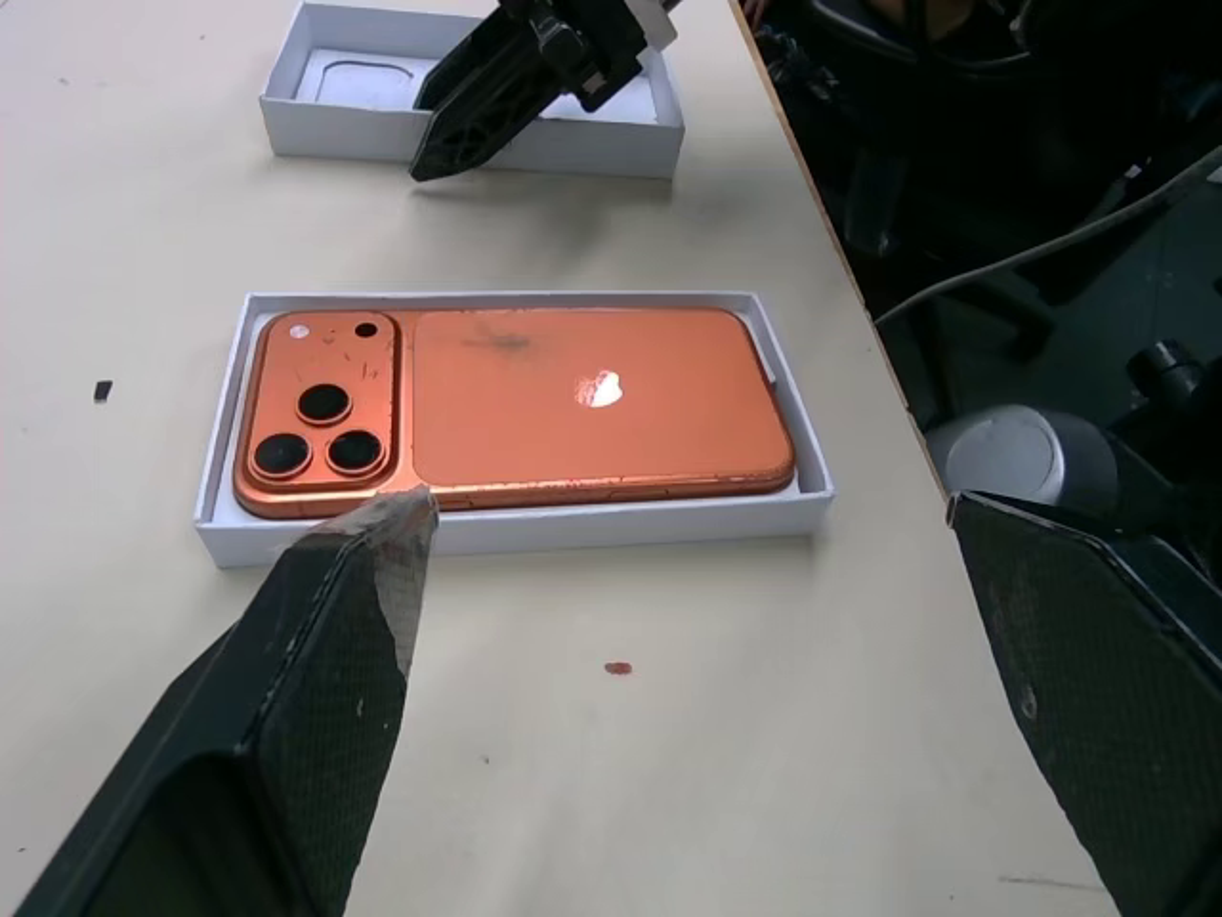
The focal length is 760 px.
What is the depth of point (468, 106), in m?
0.287
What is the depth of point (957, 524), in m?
0.101
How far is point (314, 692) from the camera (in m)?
0.064
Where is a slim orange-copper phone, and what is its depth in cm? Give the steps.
Position in the image: (485, 405)
Endpoints: (244, 415), (776, 406)
Size in the image = √((776 − 244)² + (415 − 406)²) = 532 px
Physical size ≈ 16.3 cm
Distance from the camera = focal length × physical size ÷ size in the image = 760 × 16.3 ÷ 532 = 23.3 cm
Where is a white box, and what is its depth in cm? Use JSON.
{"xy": [239, 539], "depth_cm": 19.6}
